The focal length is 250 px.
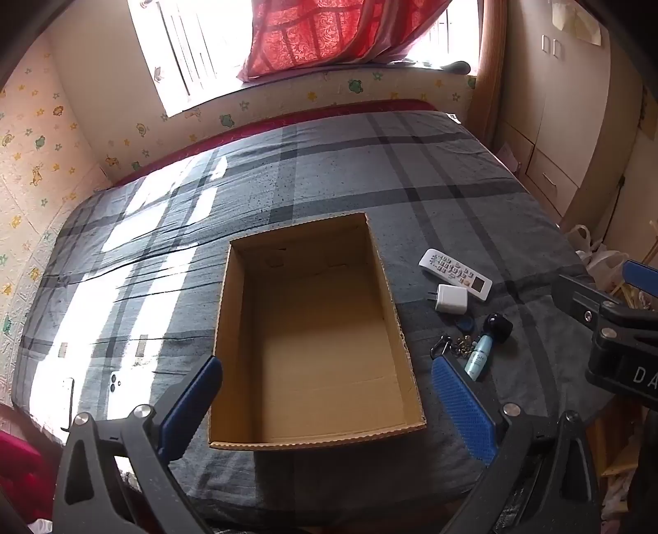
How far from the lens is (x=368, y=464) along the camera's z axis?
26.2 cm

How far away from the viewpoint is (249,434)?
0.965 ft

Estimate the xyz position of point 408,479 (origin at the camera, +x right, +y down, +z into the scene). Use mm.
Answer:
(106, 249, 239)

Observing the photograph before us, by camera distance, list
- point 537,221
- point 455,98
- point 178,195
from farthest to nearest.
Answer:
1. point 455,98
2. point 178,195
3. point 537,221

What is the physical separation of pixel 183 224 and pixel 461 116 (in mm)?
1549

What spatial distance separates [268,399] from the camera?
337 millimetres

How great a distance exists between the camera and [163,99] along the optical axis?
88.8 centimetres

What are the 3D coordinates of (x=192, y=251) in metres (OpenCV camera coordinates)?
(-0.325, -0.082, 0.561)

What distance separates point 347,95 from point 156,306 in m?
1.279

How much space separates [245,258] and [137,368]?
0.326 metres

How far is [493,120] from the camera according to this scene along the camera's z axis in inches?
39.54

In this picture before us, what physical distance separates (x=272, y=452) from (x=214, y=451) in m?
0.093

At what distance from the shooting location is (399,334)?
0.267 m

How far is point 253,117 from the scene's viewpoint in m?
1.101

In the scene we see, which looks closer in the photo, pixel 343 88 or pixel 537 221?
pixel 537 221

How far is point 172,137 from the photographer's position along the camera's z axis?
1089 mm

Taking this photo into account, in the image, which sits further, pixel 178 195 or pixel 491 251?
pixel 178 195
